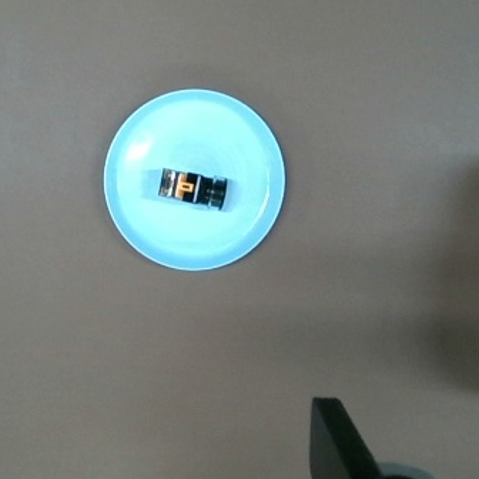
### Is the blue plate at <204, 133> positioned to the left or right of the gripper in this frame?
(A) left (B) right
B

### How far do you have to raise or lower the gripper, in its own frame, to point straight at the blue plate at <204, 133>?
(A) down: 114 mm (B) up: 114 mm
B

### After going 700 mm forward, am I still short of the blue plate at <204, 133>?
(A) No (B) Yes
A

